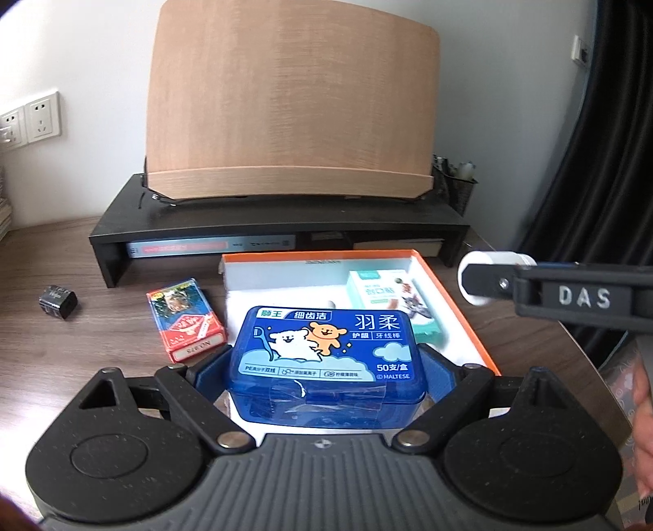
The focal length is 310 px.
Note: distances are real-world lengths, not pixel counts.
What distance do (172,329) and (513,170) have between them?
0.784 meters

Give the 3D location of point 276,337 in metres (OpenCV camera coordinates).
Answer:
(-0.022, 0.027, 0.135)

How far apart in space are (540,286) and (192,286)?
0.312m

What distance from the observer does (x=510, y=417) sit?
0.061 m

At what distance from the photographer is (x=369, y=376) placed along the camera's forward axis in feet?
0.378

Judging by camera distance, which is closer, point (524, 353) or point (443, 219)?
point (524, 353)

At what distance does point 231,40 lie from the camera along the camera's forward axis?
10.52 inches

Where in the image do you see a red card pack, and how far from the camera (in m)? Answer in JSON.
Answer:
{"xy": [186, 322], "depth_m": 0.270}

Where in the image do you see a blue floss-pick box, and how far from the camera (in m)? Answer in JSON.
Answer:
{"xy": [326, 355], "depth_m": 0.126}

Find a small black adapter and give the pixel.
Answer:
(58, 302)

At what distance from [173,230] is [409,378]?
27.8 centimetres

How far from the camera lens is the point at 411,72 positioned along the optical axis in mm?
338

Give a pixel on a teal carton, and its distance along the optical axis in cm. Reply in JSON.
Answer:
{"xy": [391, 297], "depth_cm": 31.2}

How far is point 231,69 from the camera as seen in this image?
28.5 centimetres

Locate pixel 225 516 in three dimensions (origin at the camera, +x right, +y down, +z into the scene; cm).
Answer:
(-1.7, 4.0, 3.7)

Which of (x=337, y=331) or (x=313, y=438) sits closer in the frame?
(x=313, y=438)

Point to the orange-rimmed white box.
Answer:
(461, 310)

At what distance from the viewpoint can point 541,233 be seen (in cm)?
67.0

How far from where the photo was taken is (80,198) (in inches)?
16.10

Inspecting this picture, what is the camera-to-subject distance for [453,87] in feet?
1.513

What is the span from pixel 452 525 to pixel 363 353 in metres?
0.092
